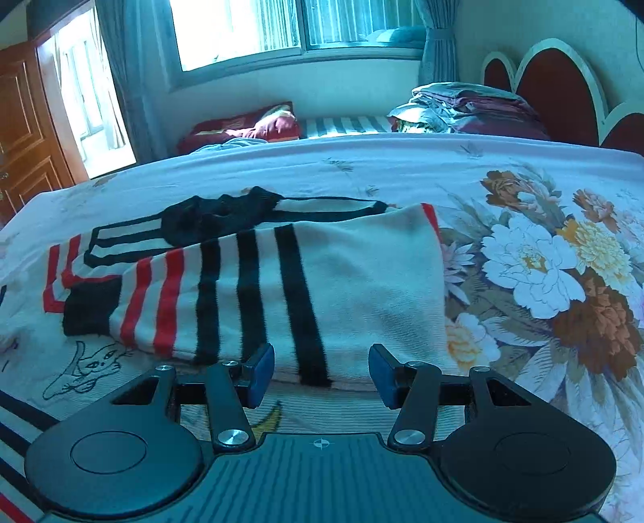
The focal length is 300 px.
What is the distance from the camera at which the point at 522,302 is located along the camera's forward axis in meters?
0.21

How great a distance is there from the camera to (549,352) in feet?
0.58

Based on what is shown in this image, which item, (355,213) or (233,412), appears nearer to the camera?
(233,412)

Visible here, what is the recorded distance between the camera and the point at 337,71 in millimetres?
1509

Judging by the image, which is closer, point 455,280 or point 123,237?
point 455,280

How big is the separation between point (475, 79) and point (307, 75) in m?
1.08

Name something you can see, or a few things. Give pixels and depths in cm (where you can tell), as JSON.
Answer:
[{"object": "small white sweater", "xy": [361, 273], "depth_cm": 23.7}, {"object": "bed", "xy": [543, 257], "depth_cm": 25.1}, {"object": "red pillow", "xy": [246, 127], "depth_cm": 143.2}, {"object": "black collar", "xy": [217, 213], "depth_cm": 34.5}, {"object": "red headboard", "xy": [555, 88]}]

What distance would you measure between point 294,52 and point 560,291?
6.256ft

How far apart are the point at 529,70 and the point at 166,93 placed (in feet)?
6.97

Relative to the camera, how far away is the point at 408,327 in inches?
7.86

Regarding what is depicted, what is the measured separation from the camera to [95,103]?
2.60 metres

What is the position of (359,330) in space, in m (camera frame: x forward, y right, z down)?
(0.204, 0.026, 0.036)

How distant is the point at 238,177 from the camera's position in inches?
16.78

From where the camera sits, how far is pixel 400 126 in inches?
50.69

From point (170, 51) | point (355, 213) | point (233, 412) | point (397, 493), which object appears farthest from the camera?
point (170, 51)

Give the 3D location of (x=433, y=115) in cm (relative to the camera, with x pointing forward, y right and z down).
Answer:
(98.5, 43.3, -62.8)

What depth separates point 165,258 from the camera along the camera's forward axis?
10.88 inches

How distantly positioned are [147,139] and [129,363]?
191.6cm
